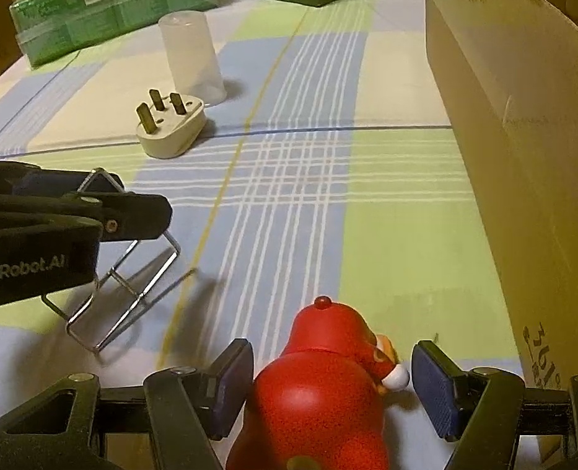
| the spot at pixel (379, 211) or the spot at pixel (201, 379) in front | the spot at pixel (201, 379) |
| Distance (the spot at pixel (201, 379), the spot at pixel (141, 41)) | 509 millimetres |
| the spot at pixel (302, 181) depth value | 278 millimetres |
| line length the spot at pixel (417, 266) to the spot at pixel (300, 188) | 89 millimetres |
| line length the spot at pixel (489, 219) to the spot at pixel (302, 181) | 114 millimetres |
